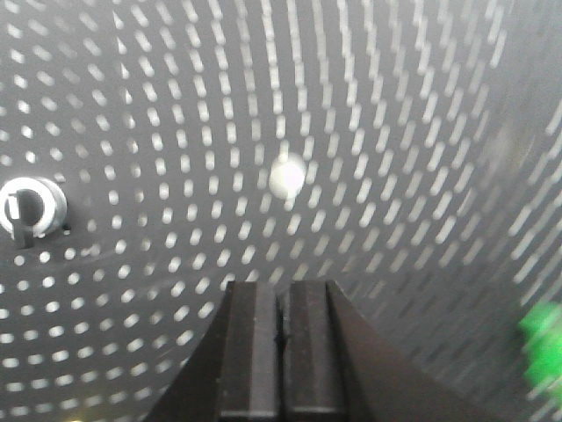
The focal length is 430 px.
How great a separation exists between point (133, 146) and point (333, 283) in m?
0.204

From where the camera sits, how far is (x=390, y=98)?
0.919ft

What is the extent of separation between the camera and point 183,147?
277 mm

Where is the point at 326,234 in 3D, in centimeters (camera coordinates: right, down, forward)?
(2.9, 2.5, 27.9)

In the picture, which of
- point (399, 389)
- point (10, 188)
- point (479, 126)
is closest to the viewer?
point (399, 389)

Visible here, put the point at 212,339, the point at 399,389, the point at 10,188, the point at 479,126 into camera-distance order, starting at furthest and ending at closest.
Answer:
the point at 479,126, the point at 10,188, the point at 212,339, the point at 399,389

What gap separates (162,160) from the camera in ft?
0.908

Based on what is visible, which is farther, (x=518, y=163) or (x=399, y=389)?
(x=518, y=163)

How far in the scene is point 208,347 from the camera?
8.5 centimetres

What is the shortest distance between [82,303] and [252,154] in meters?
0.145

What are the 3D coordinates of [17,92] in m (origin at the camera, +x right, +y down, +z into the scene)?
(-0.165, -0.065, 0.273)

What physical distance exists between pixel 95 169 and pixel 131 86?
0.187 feet

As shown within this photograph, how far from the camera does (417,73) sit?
0.923 feet

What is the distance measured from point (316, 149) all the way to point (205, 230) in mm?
89

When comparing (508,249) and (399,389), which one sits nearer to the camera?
(399,389)

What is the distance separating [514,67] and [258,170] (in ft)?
0.589

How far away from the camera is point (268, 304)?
99 millimetres

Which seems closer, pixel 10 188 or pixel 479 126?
pixel 10 188

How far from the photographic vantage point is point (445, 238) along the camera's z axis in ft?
0.925

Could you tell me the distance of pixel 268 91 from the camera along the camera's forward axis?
0.277m

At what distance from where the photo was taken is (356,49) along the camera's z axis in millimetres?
279

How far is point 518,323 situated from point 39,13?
1.193 feet

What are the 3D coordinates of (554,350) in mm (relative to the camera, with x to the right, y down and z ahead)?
(181, 102, 288)
